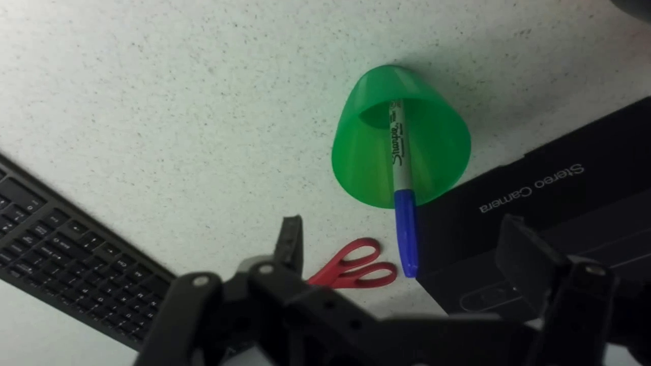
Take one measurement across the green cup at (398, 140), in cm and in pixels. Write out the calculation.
True size ≈ 7.7 cm
Edges: (352, 195), (439, 94)
Apparent size = √((439 - 352)² + (195 - 94)²) = 133 px
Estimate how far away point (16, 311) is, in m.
0.461
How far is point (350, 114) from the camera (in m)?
0.202
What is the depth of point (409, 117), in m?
0.261
